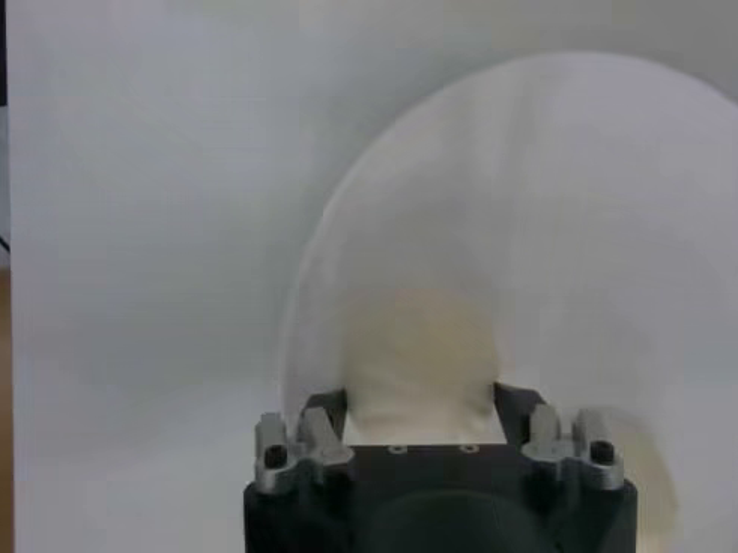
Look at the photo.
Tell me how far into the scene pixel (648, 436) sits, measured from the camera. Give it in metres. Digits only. 0.258
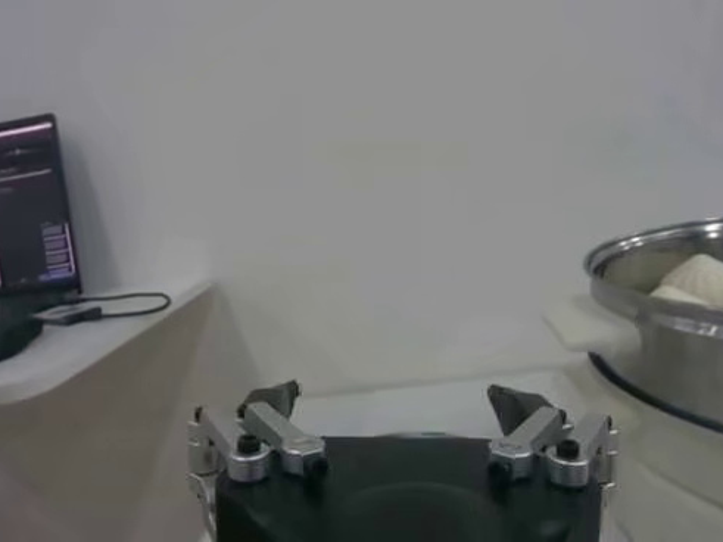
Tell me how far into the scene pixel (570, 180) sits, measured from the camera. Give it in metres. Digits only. 0.632
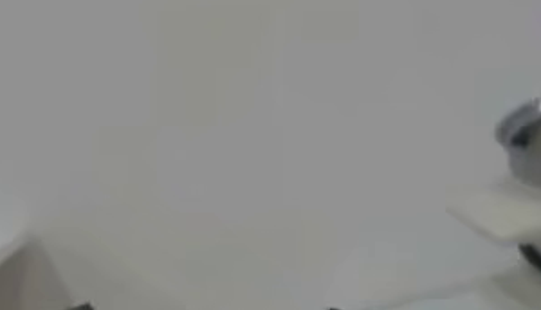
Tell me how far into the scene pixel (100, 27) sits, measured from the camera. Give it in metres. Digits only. 0.652
